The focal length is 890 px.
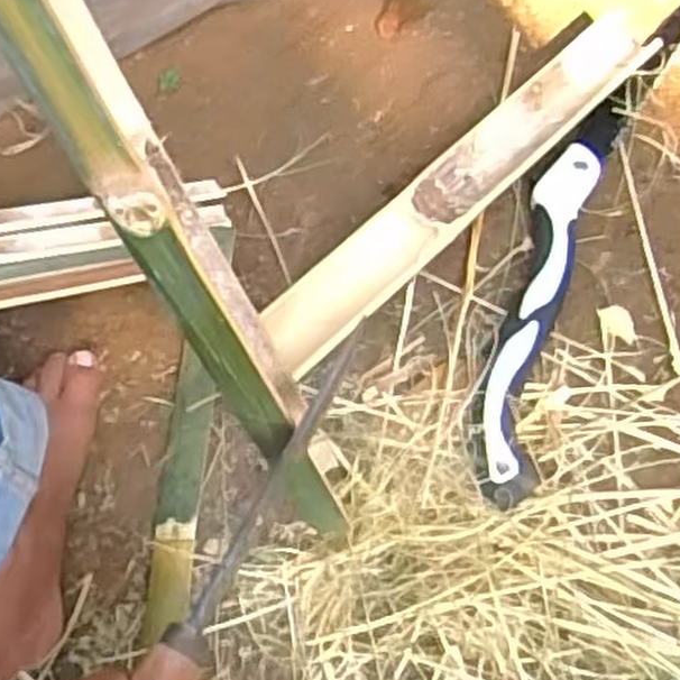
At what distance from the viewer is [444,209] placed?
75.3 centimetres

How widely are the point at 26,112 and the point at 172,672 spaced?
57.3cm

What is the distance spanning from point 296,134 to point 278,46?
11.3 centimetres

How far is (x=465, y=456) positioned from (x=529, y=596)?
0.360ft

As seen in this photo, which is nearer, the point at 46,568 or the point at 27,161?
the point at 46,568

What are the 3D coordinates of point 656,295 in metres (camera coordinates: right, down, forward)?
(0.259, -0.036, 0.724)

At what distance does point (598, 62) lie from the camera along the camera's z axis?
83.0 centimetres

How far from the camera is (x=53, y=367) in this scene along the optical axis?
0.692 metres

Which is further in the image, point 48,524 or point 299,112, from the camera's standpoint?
point 299,112

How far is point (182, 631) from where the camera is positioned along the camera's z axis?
0.442 meters

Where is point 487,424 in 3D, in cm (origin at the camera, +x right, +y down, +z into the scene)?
(10.7, 6.2, 65.0)

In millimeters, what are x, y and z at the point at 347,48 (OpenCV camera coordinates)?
(7, -287, 879)

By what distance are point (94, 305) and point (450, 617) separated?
14.74 inches

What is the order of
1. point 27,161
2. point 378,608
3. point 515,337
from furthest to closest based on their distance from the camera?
point 27,161
point 515,337
point 378,608

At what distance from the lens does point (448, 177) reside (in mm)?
773

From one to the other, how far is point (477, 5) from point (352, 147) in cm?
22.3

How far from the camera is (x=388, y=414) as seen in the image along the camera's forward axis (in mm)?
679

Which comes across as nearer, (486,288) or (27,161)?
(486,288)

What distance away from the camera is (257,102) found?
33.31 inches

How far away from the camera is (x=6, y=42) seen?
1.170ft

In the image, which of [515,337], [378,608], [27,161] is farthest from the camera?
[27,161]

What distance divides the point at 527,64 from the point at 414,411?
0.379m

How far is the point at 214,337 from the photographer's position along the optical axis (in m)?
0.477
